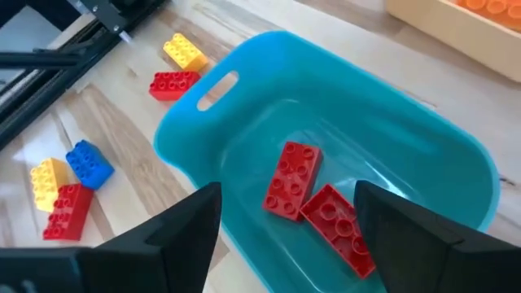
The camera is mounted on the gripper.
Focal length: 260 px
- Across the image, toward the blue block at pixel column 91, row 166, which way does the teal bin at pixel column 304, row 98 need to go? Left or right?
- left
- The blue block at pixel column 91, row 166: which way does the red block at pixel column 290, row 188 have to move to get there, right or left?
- left
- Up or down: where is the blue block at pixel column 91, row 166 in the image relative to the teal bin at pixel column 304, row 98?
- down
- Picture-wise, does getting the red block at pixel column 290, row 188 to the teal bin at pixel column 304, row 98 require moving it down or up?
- up
